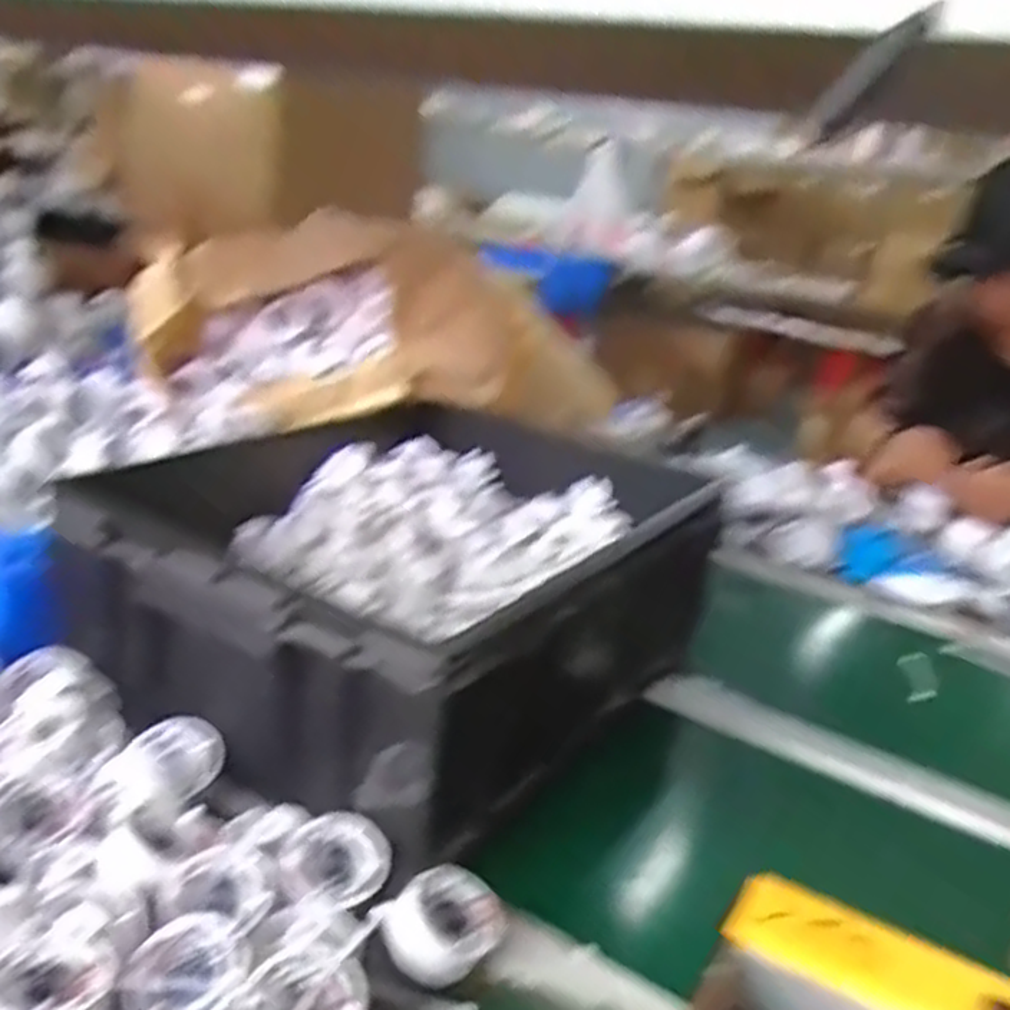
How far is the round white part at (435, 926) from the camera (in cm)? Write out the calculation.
Opposite edges: (398, 969), (485, 882)
Real size ≈ 6.8 cm
Apparent size = √((485 − 398)² + (969 − 882)²) = 123 px
Focal length ≈ 990 px
Depth = focal length × real size / apparent size = 990 × 6.8 / 123 = 54.7 cm
